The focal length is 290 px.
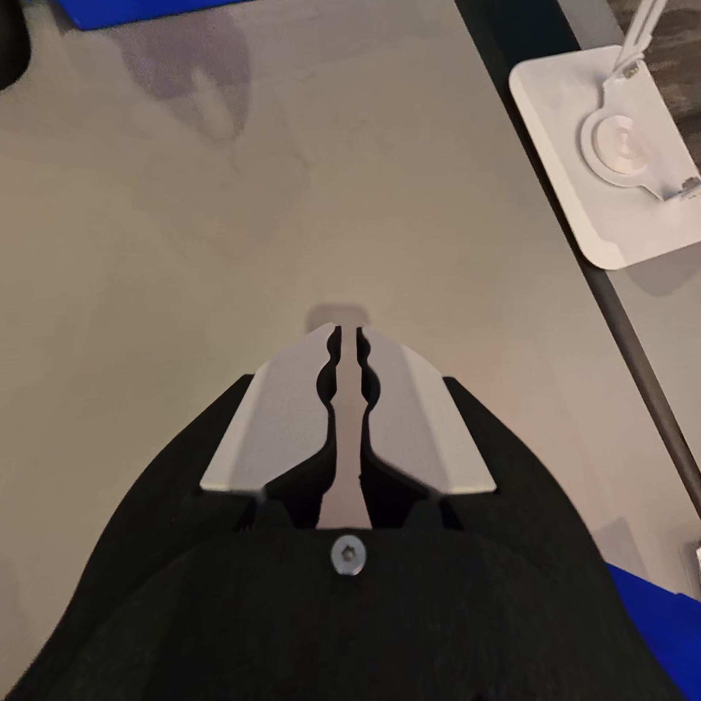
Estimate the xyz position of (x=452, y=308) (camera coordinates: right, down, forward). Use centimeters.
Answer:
(8.7, -3.6, 25.3)

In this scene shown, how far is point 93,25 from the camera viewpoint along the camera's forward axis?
242 millimetres

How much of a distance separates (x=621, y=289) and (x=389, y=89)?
0.288 meters

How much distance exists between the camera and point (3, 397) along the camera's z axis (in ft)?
0.660

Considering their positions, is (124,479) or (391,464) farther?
(124,479)

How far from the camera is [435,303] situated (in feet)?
0.824

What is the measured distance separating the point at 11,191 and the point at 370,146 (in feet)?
0.928

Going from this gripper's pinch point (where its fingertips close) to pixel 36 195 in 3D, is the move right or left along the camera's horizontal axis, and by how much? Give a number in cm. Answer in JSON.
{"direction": "left", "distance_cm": 23.7}

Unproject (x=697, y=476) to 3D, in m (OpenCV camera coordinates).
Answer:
(0.305, 0.111, 0.259)

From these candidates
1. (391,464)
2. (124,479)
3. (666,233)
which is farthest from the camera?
(666,233)

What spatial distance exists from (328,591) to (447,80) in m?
0.394

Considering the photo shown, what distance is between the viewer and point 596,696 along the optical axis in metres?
0.036

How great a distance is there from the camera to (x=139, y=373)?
21.4cm

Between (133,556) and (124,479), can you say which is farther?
(124,479)

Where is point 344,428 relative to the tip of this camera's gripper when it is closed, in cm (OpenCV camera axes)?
(-0.4, 7.0, 8.4)

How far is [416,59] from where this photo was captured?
0.283 m

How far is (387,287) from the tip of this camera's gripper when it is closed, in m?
0.118

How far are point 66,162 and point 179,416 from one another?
217 millimetres

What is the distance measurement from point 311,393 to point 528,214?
29.4 cm

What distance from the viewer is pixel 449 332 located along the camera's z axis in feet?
0.817

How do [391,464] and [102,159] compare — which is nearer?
[391,464]

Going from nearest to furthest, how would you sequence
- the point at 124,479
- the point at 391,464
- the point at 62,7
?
1. the point at 391,464
2. the point at 124,479
3. the point at 62,7

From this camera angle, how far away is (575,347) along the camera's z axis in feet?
0.859

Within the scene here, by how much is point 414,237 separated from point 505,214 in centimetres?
9.2

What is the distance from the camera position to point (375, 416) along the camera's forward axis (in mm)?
80

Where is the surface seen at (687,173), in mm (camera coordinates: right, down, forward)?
(342, -179, 298)

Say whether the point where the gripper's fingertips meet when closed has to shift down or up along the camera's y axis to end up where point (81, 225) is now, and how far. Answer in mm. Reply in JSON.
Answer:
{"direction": "up", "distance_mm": 85}
